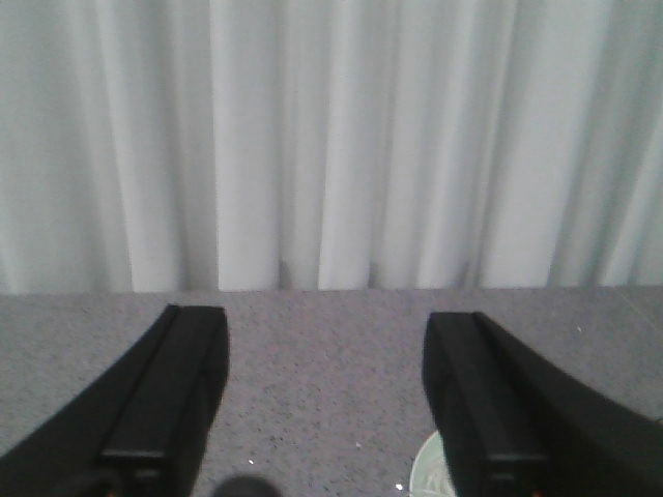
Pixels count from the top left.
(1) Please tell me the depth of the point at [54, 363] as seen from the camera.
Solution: 55.6 cm.
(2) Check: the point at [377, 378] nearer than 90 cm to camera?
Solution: Yes.
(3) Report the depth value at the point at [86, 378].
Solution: 53.6 cm.
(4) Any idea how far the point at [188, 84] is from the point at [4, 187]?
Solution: 25.8 cm.
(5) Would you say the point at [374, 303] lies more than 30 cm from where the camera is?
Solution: Yes.
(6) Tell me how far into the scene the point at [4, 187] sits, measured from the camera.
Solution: 62.5 cm.
